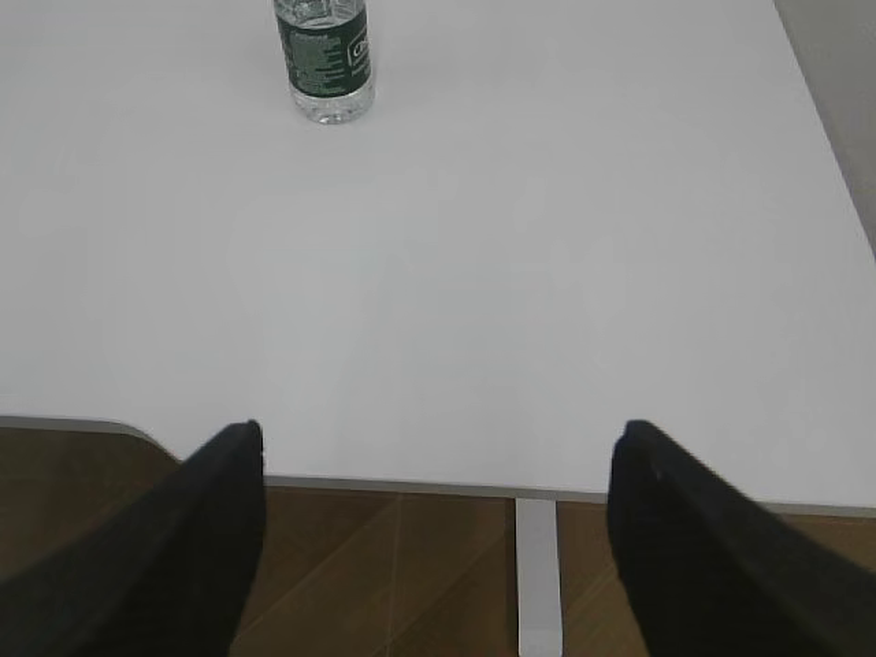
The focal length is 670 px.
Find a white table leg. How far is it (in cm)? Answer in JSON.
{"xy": [539, 612], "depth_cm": 97.0}
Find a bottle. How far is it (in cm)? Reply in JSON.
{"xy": [323, 33], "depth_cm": 42.3}
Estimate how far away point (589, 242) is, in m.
0.430
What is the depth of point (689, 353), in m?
0.386
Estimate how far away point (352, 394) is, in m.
0.366
